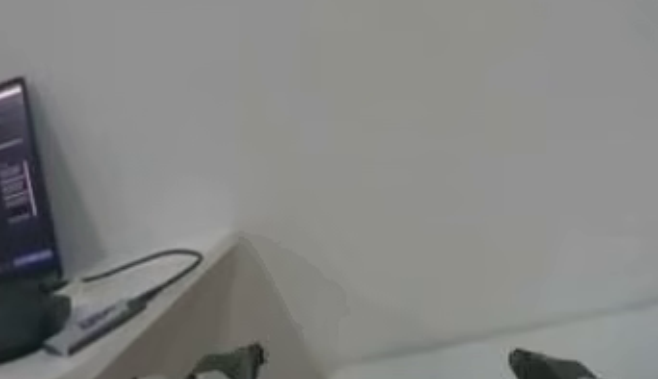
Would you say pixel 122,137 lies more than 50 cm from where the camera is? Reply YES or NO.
YES
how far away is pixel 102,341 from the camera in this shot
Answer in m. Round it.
Around 0.50 m
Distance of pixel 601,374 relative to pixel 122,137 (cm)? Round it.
Around 60 cm
